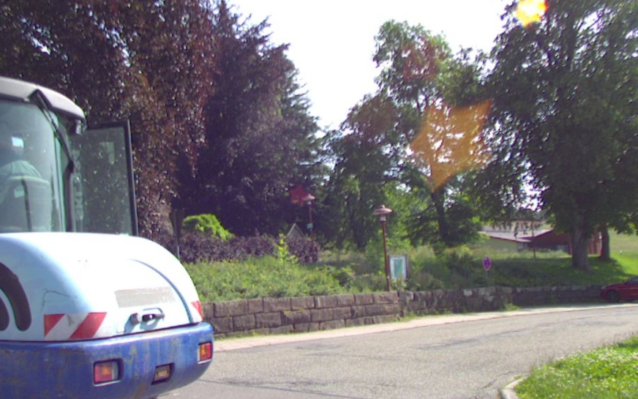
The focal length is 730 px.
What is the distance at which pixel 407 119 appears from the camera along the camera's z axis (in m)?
71.4

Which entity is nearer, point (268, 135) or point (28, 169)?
point (28, 169)

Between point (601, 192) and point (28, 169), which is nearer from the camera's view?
point (28, 169)

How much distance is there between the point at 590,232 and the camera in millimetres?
45322

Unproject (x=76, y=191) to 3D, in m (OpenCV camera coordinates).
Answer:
(-1.56, -0.06, 4.58)

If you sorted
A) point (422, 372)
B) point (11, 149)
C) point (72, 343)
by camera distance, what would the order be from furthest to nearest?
point (422, 372) → point (11, 149) → point (72, 343)

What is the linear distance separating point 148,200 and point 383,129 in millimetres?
64599

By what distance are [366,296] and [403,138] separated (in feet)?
206

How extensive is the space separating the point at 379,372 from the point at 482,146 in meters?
36.5

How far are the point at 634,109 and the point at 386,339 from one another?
105 ft

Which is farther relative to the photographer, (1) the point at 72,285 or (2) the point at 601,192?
(2) the point at 601,192

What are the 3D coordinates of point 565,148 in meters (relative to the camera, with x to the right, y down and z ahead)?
(12.98, -2.51, 41.86)

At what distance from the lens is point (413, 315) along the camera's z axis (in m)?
25.9

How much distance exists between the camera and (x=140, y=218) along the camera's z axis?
5.32 meters

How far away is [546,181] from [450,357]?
40.5m

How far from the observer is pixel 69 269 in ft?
12.1

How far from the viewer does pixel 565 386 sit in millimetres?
8020

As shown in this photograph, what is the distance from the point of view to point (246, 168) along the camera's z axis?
62.3m

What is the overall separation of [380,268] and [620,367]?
17.8 metres

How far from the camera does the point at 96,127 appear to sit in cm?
527

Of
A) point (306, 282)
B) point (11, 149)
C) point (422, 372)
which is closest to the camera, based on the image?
point (11, 149)

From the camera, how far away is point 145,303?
387 cm

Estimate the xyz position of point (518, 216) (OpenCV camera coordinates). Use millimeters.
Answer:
(10655, 993, 41870)
